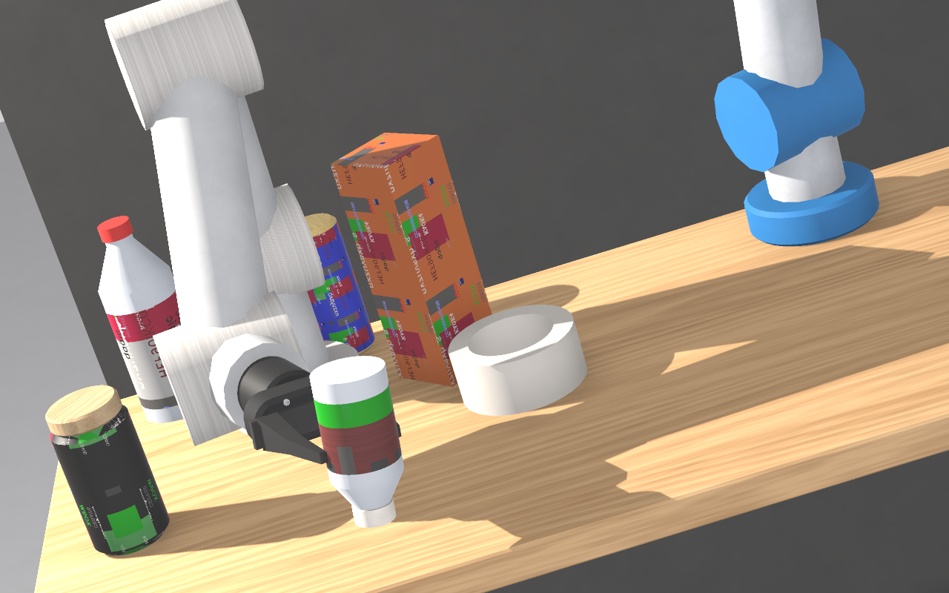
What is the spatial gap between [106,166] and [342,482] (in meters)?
0.88

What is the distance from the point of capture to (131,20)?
5.170 feet

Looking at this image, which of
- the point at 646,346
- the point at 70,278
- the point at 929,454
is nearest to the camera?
the point at 929,454

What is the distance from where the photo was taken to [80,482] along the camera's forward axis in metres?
1.57

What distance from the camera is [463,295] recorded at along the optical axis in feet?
5.65

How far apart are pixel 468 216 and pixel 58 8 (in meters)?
0.50

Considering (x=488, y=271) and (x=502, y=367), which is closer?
(x=502, y=367)

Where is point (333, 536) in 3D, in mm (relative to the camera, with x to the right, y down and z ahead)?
(-111, 189, 1534)

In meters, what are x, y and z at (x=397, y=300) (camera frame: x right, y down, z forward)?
(-0.068, 0.004, 1.719)

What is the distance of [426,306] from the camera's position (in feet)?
5.56

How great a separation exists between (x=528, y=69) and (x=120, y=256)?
57.3 cm

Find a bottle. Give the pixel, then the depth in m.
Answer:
(139, 313), 1.781 m

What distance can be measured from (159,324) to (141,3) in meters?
0.44

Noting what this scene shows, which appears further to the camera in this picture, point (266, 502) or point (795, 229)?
point (795, 229)

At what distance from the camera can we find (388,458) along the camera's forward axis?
1.35 metres

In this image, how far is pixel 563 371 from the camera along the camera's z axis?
5.385 feet

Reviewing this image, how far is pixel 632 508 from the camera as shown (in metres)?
1.45

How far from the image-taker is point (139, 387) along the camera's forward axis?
5.972 ft
